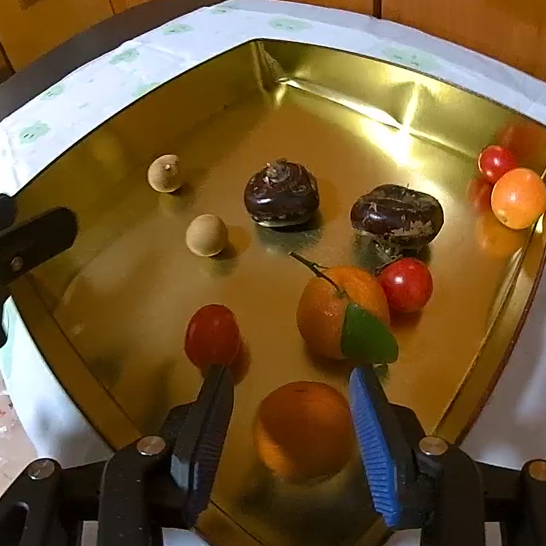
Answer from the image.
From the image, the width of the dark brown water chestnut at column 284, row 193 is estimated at four centimetres.
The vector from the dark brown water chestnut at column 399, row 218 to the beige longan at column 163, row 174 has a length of sixteen centimetres.
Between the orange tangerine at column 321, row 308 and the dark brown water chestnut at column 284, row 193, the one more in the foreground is the orange tangerine.
